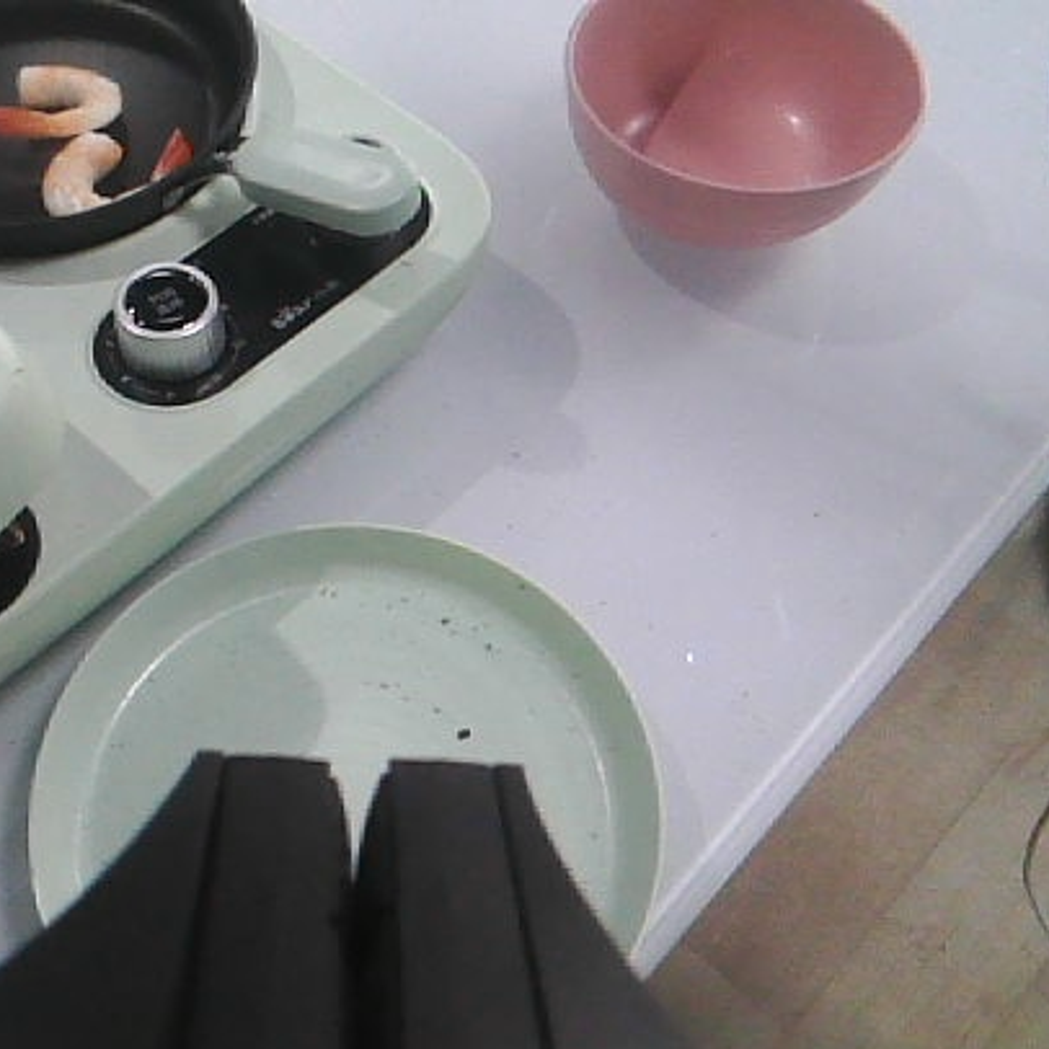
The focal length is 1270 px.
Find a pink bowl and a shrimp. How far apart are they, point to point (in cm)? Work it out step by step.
Pink bowl: at (735, 122), depth ≈ 52.2 cm
Shrimp: at (91, 153), depth ≈ 45.1 cm
Gap in the image plane ≈ 25.0 cm
Depth gap = 52.2 − 45.1 = 7.1 cm
Distance = √(gap in the image plane² + depth gap²) = √(25.0² + 7.1²) = 26.0 cm
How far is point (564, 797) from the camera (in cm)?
39.4
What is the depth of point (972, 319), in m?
0.502
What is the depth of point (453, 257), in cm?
43.6
